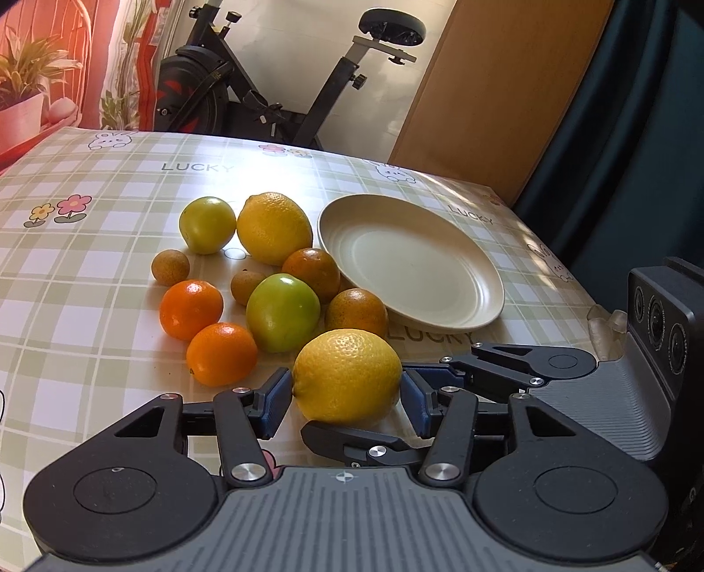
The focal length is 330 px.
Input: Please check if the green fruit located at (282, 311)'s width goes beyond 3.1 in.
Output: No
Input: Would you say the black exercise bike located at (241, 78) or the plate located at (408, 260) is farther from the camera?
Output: black exercise bike
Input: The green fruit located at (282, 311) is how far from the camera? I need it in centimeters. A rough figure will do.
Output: 19
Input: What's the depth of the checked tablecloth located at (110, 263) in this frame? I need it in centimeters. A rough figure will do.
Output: 21
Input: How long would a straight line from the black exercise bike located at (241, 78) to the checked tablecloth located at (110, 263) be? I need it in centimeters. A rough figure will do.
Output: 102
